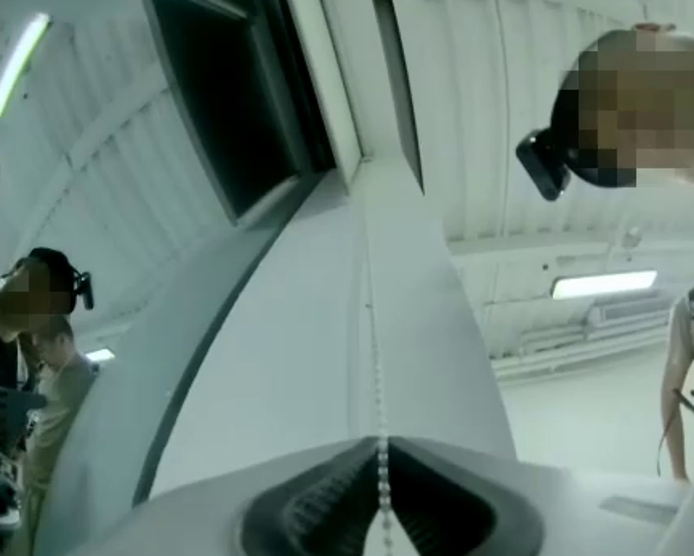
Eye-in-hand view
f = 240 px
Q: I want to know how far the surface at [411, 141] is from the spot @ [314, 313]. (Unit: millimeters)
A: ~1178mm
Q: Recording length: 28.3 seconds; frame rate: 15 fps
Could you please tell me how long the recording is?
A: The recording is 28.3 seconds long.
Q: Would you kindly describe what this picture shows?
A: A gripper's dark fingers are positioned around a hanging beaded chain in front of pale panels, with people nearby, some wearing head-mounted devices, in a room with a white ribbed ceiling.
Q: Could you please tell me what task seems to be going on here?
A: Gripping or pulling a beaded chain
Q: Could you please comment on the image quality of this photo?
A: The image is somewhat soft and has a greenish tint, with pixelated patches over some faces.
